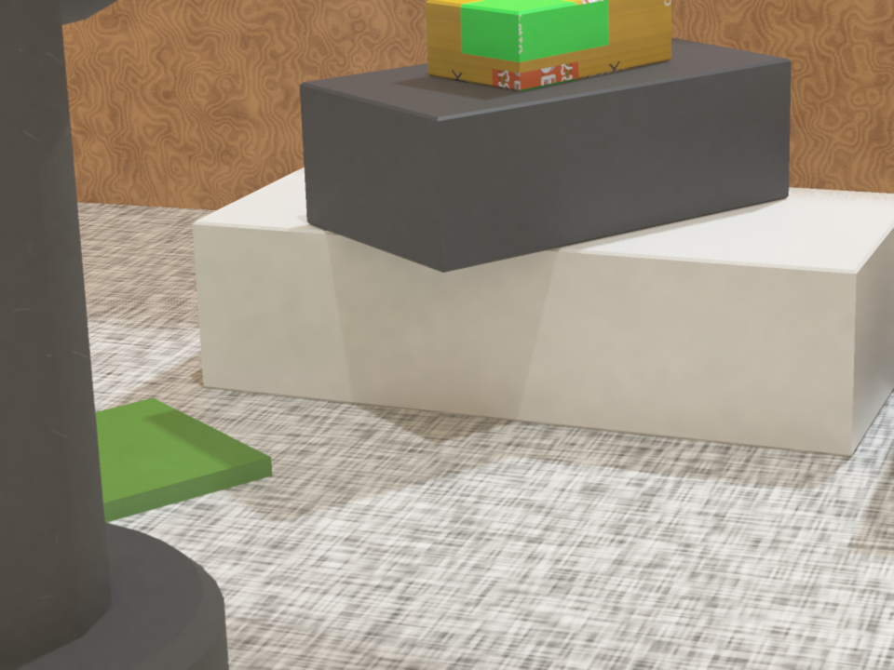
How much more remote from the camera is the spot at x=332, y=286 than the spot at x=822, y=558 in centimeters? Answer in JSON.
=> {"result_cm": 10.8}
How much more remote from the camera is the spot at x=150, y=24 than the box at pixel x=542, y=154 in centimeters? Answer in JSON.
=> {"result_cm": 26.8}
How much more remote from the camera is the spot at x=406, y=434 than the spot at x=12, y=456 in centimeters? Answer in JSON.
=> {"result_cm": 22.1}
